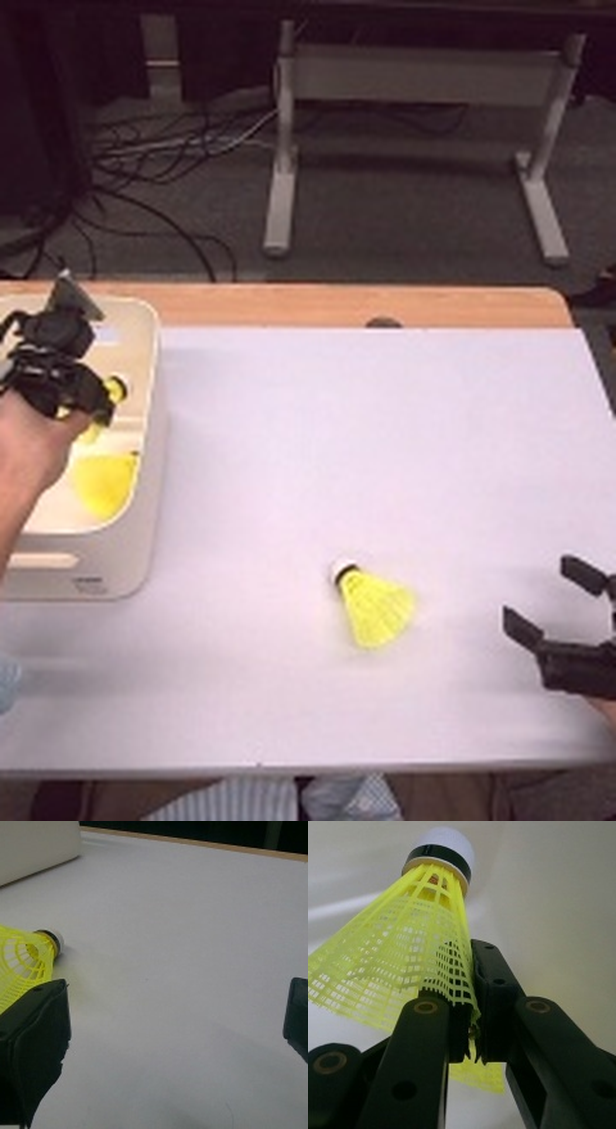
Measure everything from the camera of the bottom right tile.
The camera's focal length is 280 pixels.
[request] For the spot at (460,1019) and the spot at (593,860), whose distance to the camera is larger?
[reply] The spot at (593,860)
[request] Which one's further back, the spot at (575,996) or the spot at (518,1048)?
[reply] The spot at (575,996)
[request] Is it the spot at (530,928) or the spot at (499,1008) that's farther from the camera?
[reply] The spot at (530,928)
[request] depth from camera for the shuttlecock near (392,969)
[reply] Roughly 9.0 cm
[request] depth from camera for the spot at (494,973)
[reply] Roughly 9.2 cm
